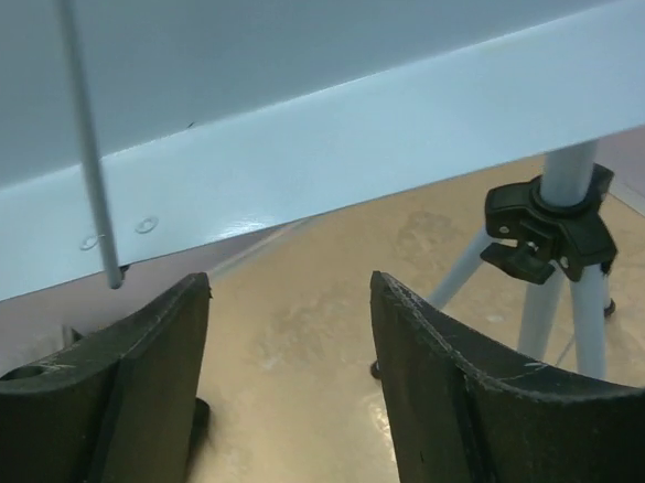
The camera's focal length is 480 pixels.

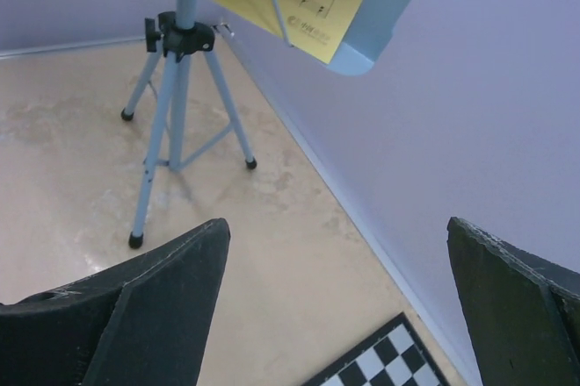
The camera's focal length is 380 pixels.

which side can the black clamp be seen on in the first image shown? Right
